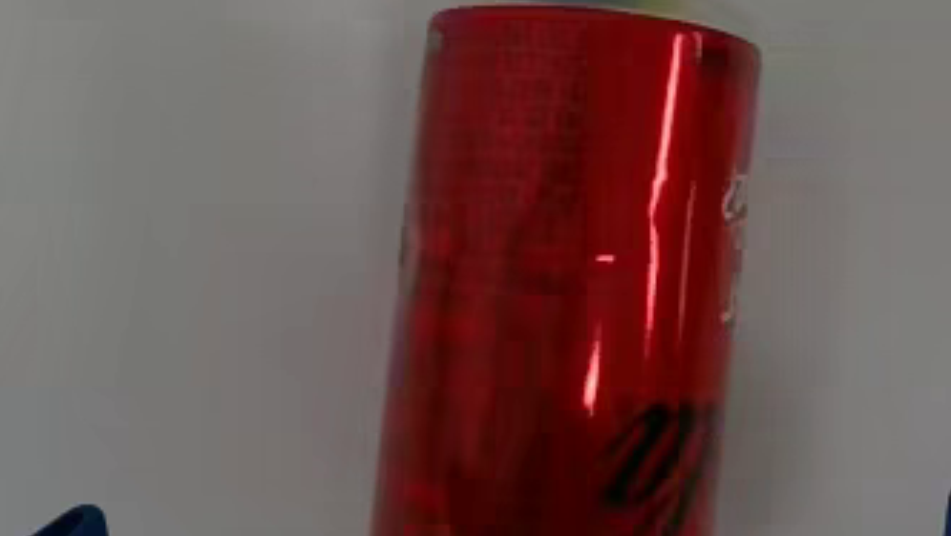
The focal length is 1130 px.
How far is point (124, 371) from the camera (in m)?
0.198
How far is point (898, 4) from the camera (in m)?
0.203
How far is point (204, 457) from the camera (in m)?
0.198
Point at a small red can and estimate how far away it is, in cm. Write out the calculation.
Position in the image: (574, 348)
Opposite edges: (393, 330), (726, 368)
Size in pixels = sqrt((726 - 393)**2 + (368 - 330)**2) = 335 px
Actual size ~ 4.9 cm
Distance = focal length * actual size / size in pixels = 1130 * 4.9 / 335 = 16.5 cm
